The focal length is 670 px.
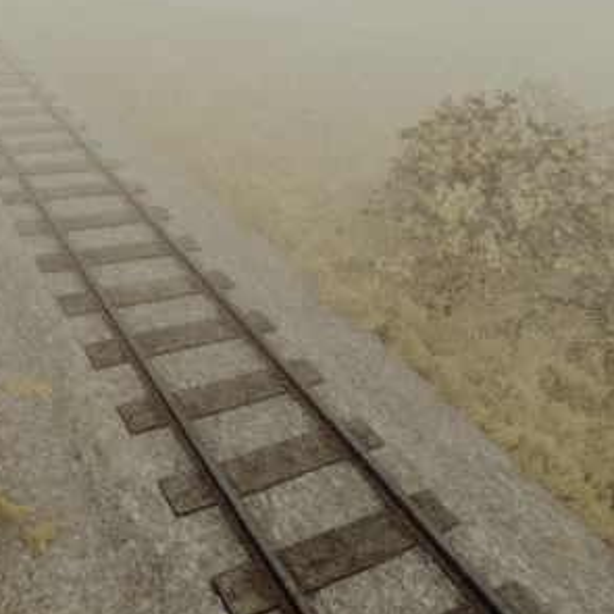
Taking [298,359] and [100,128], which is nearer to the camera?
[298,359]

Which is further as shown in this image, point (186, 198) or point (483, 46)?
point (483, 46)

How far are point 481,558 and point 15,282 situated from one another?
20.3 feet

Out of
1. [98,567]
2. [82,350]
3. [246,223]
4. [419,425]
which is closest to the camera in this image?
[98,567]

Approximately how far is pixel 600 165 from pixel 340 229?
15.0ft

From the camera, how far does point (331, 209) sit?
1279 centimetres

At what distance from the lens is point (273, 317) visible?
30.1 feet

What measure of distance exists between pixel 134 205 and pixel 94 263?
1.94 m

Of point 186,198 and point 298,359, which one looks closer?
point 298,359

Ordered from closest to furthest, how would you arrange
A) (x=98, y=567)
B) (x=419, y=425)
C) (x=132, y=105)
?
1. (x=98, y=567)
2. (x=419, y=425)
3. (x=132, y=105)

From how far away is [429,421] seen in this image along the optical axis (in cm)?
848

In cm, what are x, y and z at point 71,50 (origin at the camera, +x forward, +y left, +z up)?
(1890, 729, 795)

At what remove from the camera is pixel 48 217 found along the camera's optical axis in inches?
373

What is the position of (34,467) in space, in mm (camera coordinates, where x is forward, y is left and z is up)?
(6370, 2659, -1534)

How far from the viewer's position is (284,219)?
1181 centimetres

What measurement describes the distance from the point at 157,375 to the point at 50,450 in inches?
52.9

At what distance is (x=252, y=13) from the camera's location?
1290 inches

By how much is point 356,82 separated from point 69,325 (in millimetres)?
17426

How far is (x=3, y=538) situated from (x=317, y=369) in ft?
13.3

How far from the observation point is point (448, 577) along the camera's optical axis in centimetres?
650

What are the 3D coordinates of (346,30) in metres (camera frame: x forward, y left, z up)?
(29.43, -1.73, 12.58)

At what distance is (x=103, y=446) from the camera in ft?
21.8
